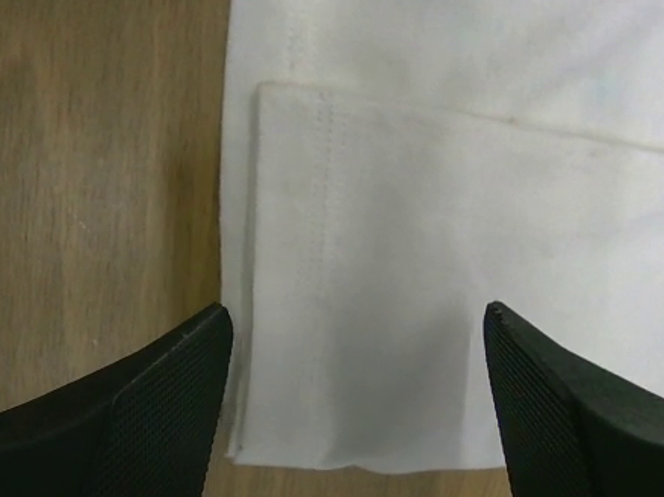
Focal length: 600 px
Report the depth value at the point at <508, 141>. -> Roughly 15.8 cm
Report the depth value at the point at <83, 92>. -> Roughly 14.5 cm
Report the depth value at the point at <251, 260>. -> Roughly 15.8 cm
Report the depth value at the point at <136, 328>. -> Roughly 15.9 cm
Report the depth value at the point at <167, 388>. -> Roughly 10.8 cm
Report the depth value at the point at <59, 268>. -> Roughly 15.4 cm
